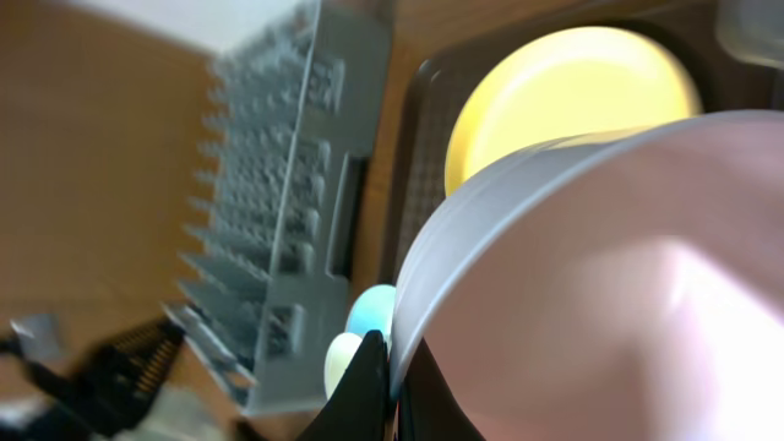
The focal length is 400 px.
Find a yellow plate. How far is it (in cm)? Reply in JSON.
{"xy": [592, 80], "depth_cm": 28.3}
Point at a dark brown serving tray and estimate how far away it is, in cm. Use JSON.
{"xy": [736, 85], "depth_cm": 22.4}
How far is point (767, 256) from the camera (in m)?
0.101
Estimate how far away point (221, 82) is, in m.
0.761
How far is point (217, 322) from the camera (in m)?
0.680
